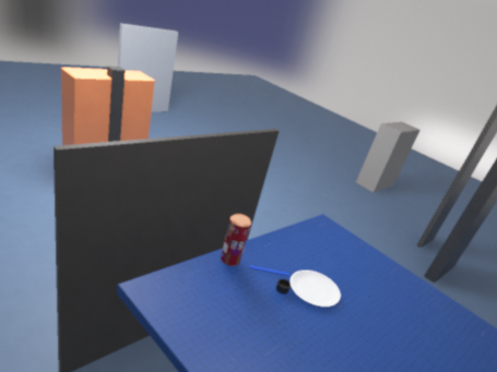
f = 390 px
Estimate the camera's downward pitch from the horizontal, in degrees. 26
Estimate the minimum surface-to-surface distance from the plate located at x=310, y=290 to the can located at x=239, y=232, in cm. 14.0
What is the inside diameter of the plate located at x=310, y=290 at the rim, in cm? 12.6
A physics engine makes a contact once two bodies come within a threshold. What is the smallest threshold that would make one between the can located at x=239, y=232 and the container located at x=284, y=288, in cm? 11.5
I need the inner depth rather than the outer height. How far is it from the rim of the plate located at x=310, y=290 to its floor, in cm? 0.8
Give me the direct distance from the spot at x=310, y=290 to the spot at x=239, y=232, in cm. 24.3
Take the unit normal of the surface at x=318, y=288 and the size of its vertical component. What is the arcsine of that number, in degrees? 90
